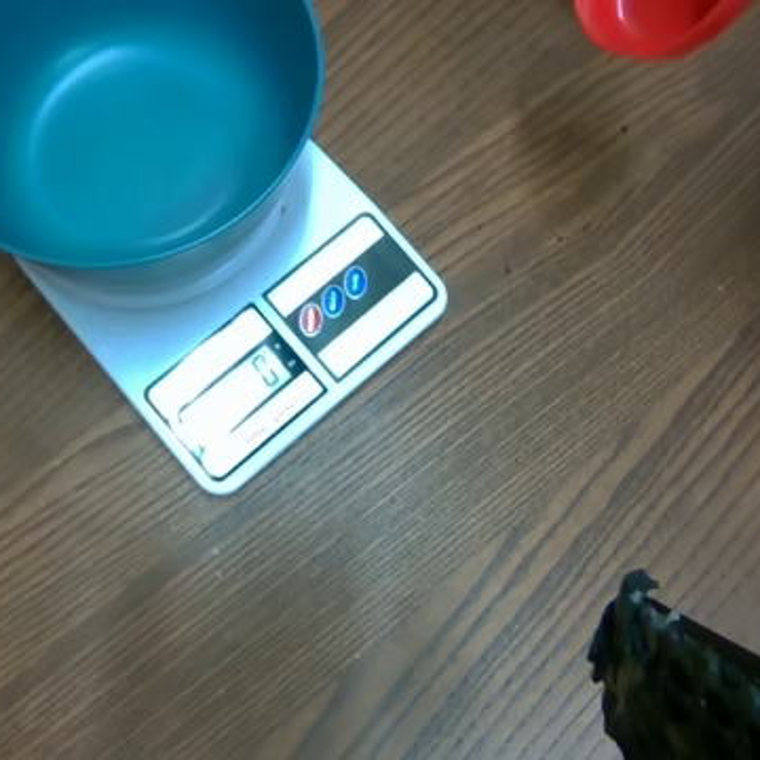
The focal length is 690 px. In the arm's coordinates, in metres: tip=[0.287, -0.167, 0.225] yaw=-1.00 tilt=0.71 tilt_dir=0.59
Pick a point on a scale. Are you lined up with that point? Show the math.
Scale: at (239, 330)
Where the gripper would land if lowered vertically: (286, 579)
Error right in the image ~ -0.022 m
Error up in the image ~ 0.115 m
Image right, in the arm's axes = (cos(yaw), sin(yaw)) = (cos(-1.00), sin(-1.00)) = (0.540, -0.841)
Image up, in the arm's axes = (-sin(yaw), cos(yaw)) = (0.841, 0.540)
Move = error right * image right + error up * image up = -0.022 * (0.540, -0.841) + 0.115 * (0.841, 0.540) = (0.085, 0.081) m
New position = tip + move = (0.287, -0.167) + (0.085, 0.081) = (0.372, -0.086) m
Distance to move = sqrt(0.085**2 + 0.081**2) = 0.117 m
Lined up (within 0.02 m)? 0.117 >= 0.02, so no
